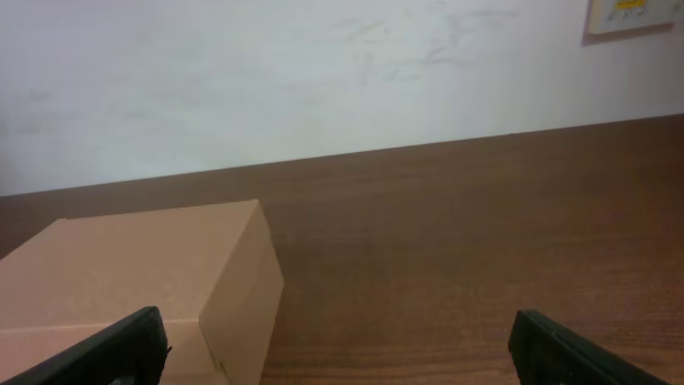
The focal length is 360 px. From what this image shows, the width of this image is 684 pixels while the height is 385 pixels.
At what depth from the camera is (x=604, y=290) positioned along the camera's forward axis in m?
0.298

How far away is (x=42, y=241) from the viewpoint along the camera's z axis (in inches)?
11.97

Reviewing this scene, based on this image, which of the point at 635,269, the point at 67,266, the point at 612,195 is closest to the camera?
the point at 67,266

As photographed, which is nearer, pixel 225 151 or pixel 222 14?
pixel 222 14

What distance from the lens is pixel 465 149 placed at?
22.66 inches

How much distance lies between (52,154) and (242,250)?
0.612 m

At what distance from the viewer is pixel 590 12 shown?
0.506 m

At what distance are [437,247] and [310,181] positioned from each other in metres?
0.240

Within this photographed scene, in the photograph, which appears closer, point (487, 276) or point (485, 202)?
point (487, 276)

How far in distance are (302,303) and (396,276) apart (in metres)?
0.093

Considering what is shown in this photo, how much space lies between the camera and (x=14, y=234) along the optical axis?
1.783 ft

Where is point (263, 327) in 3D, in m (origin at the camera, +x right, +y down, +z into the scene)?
(-0.064, 0.109, 0.290)

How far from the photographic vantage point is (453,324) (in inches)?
11.47

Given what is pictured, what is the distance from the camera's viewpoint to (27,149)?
0.650 meters

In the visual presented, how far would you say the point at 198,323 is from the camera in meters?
0.193

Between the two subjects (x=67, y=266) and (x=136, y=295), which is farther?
(x=67, y=266)

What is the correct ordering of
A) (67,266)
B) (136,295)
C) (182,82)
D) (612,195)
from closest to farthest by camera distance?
(136,295) < (67,266) < (612,195) < (182,82)

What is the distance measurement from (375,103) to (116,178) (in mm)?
501

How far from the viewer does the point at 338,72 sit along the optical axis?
0.566m

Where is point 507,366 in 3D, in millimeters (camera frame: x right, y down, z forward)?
(118, 124, 255)

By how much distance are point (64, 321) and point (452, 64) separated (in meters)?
0.552

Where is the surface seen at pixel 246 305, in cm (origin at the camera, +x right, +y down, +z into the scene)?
(-7.0, 8.3, 26.2)

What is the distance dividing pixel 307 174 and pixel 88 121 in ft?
1.317
